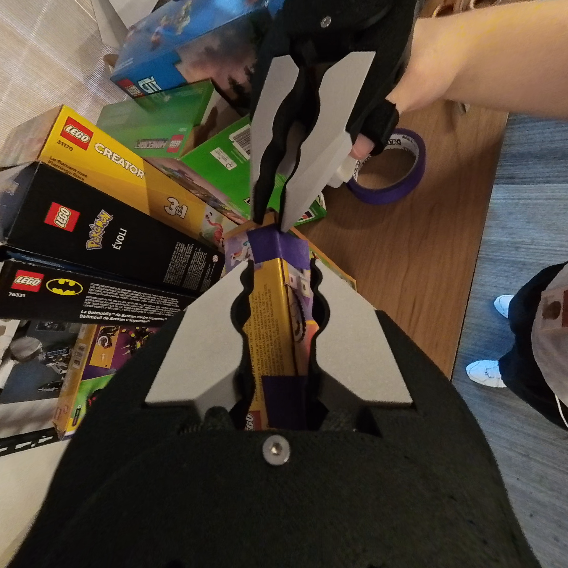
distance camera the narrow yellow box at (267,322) The depth is 14.1 centimeters.
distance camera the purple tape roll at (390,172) The depth is 32.8 centimeters.
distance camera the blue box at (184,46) The depth is 22.5 centimeters.
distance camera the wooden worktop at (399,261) The depth is 29.5 centimeters.
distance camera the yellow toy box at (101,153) The depth is 24.5 centimeters.
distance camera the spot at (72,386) The depth is 32.2 centimeters.
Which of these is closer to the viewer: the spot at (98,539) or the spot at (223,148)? Looks like the spot at (98,539).
